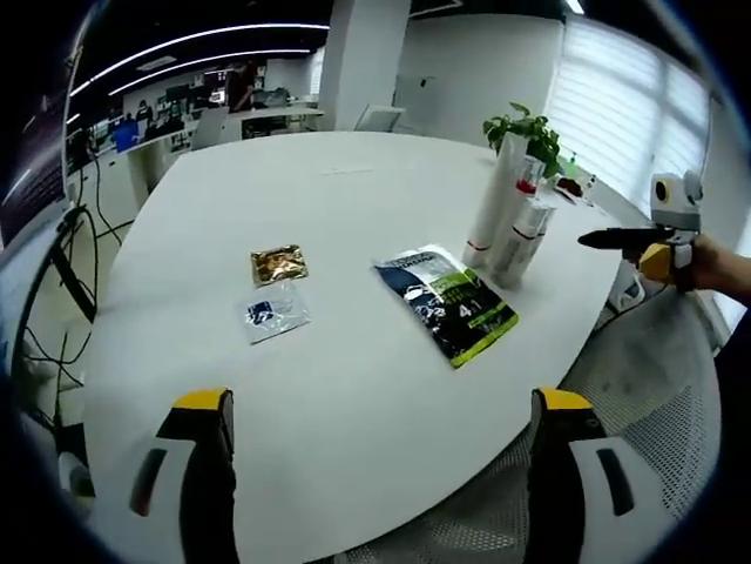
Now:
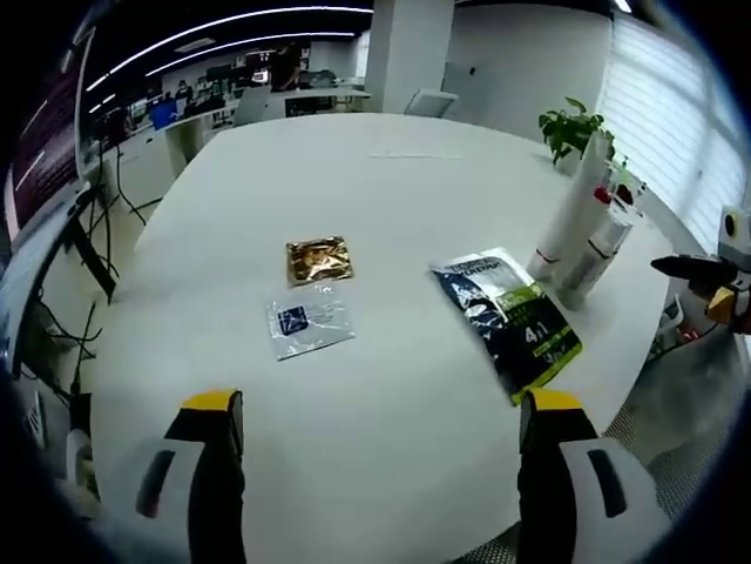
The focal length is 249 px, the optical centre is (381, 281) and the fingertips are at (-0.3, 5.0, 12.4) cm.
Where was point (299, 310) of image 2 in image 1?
[264, 304]
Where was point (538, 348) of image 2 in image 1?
[472, 321]
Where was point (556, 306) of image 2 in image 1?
[490, 287]
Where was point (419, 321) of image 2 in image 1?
[365, 306]
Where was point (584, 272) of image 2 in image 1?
[512, 254]
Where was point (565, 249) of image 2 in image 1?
[493, 237]
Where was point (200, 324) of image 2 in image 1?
[181, 325]
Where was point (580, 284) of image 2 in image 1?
[509, 266]
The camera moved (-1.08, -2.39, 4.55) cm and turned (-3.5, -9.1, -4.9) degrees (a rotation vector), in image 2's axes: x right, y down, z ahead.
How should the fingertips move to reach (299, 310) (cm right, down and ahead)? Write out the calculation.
Match in image 1: (264, 304)
Lens distortion: small
With the camera's turn undone = (264, 304) rotated by (3.5, 9.1, 4.9) degrees = (309, 280)
Shift in y = 280 − 310 = -30 px
Pixels from centre = 280 − 281 = -1 px
Depth = (focal length × move down − pixels from centre × move ahead) ÷ shift = (249 × (-2.39) − (-1) × 4.55) ÷ (-30) = (-595.11 − (-4.55)) ÷ (-30) = -590.56 ÷ (-30) = 19.7 cm
Right of the camera ≈ -6.8 cm
Down from the camera ≈ 2.4 cm
Offset = (right, down, depth) − fingertips = (-6.8, 2.4, 19.7) − (-0.3, 5.0, 12.4) = (-6.5, -2.6, 7.3) cm
Would closing now pinch that exact spot? no
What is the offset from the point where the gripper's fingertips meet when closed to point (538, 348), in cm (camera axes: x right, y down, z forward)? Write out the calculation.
Match in image 1: (472, 321)
Lens distortion: too large to triangulate
Depth by eye ≈ 19.1 cm
Right of the camera ≈ 14.5 cm
Down from the camera ≈ 6.2 cm
Offset = (right, down, depth) − fingertips = (14.5, 6.2, 19.1) − (-0.3, 5.0, 12.4) = (14.8, 1.2, 6.7) cm
Would closing now pinch that exact spot? no
